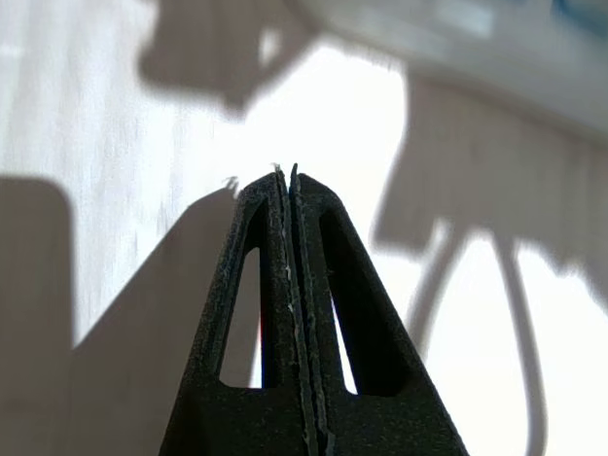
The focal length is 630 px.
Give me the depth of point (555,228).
17.4 centimeters
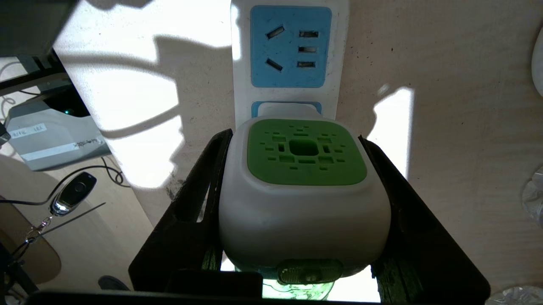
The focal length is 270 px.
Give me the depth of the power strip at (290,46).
13.3 centimeters
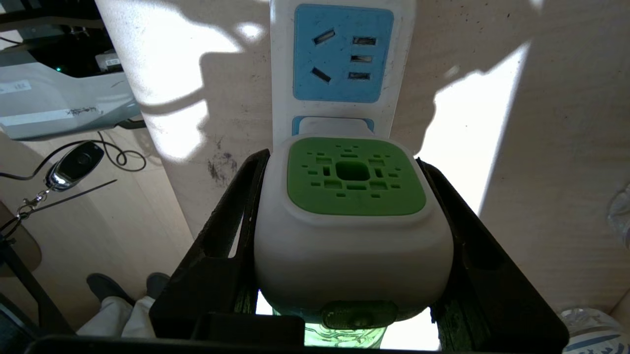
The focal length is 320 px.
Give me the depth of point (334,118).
14.0 centimeters
